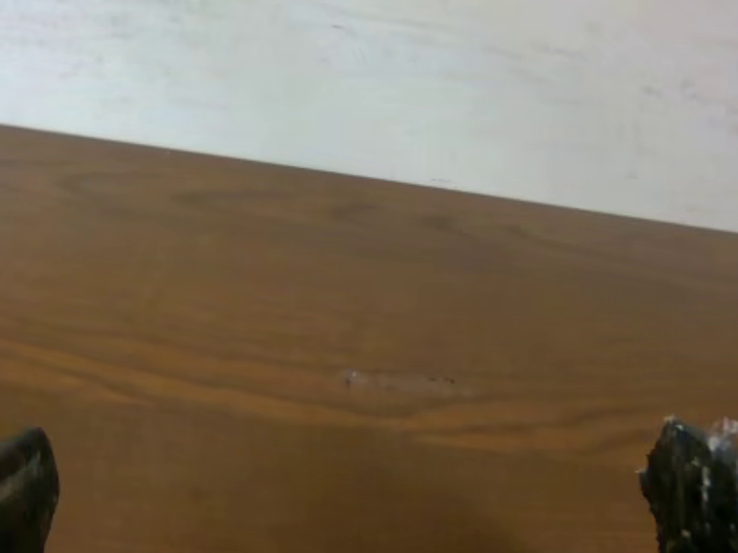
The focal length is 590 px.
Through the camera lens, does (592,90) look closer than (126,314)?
No

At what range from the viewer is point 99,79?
1.825 ft

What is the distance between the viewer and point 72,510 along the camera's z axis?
0.818 ft

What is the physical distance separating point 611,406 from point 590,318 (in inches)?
3.58

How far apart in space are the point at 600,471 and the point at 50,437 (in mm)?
278

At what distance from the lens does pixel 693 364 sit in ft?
1.340

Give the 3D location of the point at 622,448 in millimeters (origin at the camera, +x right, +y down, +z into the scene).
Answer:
(139, 95, 333)

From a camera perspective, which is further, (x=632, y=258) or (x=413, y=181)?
(x=413, y=181)

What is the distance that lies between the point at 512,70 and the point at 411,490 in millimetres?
410

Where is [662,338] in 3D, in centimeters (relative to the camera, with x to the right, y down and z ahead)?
(20.8, 4.4, 43.1)

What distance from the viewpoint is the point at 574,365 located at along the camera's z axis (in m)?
0.388

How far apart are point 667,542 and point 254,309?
32.2 cm

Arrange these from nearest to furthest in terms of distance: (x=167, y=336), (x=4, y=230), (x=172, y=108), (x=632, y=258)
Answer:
(x=167, y=336) → (x=4, y=230) → (x=632, y=258) → (x=172, y=108)

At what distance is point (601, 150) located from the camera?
23.15 inches

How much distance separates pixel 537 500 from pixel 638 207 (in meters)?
0.418

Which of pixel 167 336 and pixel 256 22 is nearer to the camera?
pixel 167 336

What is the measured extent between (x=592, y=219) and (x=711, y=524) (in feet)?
1.786

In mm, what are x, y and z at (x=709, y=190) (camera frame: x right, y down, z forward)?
(341, -86, 608)

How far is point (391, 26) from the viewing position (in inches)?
20.99

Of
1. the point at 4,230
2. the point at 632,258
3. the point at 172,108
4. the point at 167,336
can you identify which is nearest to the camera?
the point at 167,336

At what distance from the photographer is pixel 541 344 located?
402 millimetres

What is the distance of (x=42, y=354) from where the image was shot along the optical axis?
32.2 cm

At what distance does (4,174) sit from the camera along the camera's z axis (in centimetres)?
48.9
